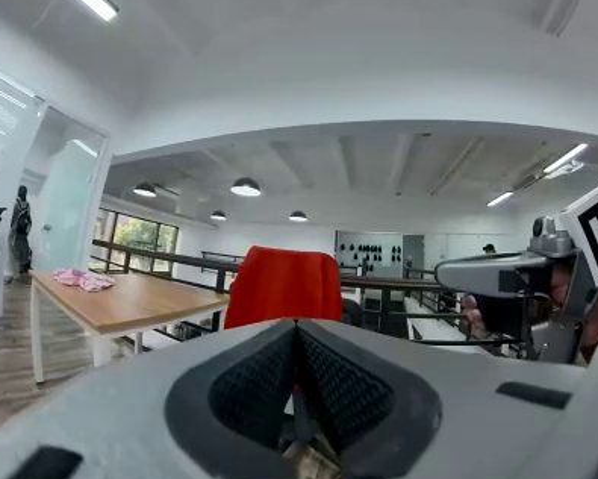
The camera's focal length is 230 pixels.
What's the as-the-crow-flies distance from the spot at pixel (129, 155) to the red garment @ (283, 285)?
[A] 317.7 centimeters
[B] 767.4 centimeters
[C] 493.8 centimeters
A
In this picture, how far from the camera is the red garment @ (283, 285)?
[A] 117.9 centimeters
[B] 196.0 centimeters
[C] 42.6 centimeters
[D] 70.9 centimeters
D
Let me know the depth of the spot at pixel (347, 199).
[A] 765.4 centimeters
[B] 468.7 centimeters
A
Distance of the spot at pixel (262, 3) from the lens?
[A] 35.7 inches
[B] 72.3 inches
B
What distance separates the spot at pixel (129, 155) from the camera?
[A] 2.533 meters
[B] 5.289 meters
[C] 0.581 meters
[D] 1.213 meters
A
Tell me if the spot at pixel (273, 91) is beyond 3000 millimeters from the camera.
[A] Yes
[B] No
B
